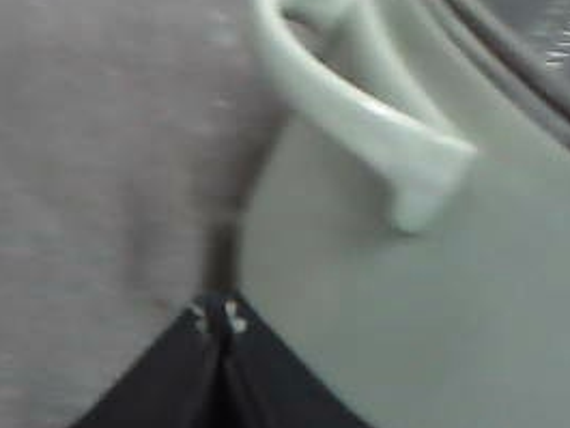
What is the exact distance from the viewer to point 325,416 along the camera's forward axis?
9.8 cm

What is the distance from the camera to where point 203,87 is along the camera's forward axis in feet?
1.419

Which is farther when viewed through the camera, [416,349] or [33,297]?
[33,297]

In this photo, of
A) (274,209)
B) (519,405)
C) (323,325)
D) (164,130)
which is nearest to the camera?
(519,405)

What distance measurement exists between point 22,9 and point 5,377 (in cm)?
21.2

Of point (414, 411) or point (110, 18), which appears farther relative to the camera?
point (110, 18)

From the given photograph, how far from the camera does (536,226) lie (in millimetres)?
194

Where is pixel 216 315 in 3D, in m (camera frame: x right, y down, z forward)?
(-0.009, 0.013, 0.124)

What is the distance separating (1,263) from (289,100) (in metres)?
0.140

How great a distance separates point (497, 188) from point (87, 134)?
0.697 ft

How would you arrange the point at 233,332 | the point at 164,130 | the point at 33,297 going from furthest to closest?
the point at 164,130 → the point at 33,297 → the point at 233,332

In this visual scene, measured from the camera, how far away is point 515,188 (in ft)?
0.644

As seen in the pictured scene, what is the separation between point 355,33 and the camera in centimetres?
24.0

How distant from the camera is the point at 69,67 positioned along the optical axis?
406 mm

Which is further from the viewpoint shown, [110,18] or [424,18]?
[110,18]

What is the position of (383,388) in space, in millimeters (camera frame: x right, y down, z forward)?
(22, 40, 230)

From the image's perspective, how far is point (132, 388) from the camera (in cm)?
10.2

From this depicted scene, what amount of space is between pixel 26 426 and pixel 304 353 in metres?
0.077

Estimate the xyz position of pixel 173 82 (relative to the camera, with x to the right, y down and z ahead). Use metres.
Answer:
(-0.049, -0.058, 0.427)

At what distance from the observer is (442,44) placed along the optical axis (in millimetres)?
213

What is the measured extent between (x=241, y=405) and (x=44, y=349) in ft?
0.646

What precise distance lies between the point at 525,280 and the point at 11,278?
0.168 metres

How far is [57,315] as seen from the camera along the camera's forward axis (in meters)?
0.297
